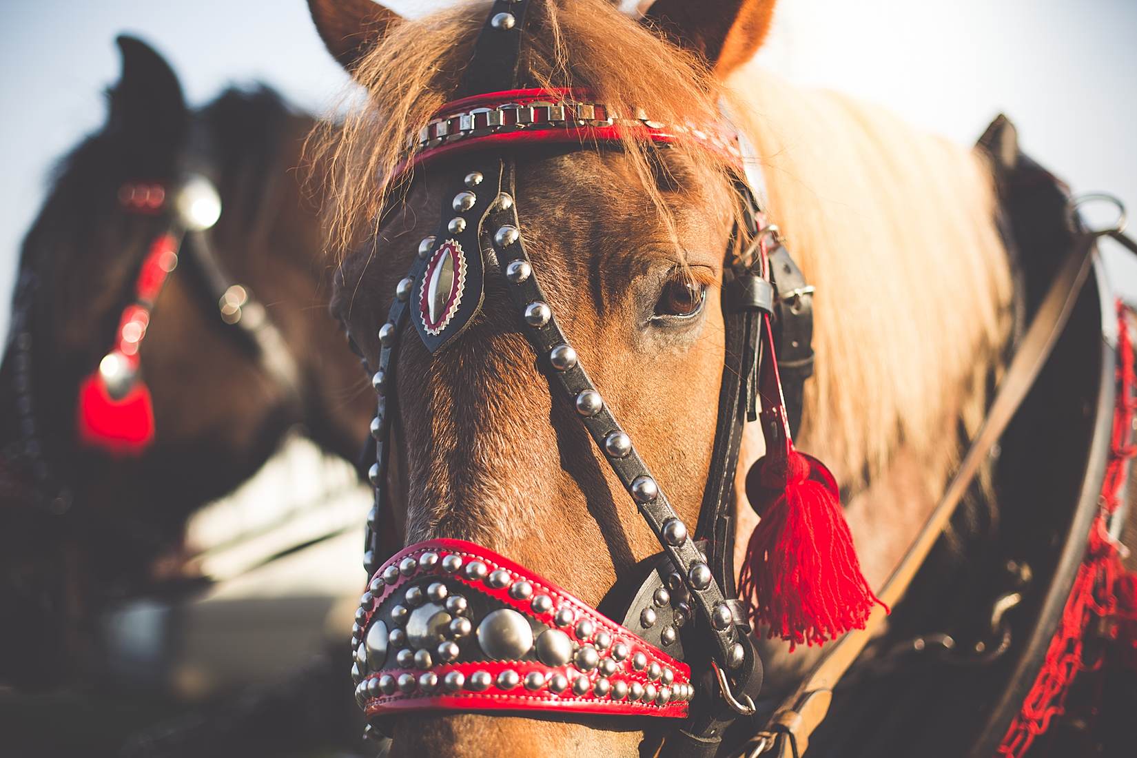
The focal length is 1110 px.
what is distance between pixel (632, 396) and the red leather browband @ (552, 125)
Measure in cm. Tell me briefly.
distance from pixel (632, 396) to the red leather browband @ (552, 125) is roughly 19.1 centimetres
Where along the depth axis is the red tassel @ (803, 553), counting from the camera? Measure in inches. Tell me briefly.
From where the picture was taken, the red tassel @ (803, 553) is about 29.9 inches away.
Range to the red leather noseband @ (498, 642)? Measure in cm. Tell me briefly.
From the viewpoint of this photo, the red leather noseband @ (498, 642) is 64.0 centimetres away.
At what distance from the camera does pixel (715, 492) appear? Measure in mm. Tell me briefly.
The depth of pixel (715, 492) is 745 millimetres.
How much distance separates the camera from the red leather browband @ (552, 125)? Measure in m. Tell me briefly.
The depth of the red leather browband @ (552, 125) is 0.745 metres.
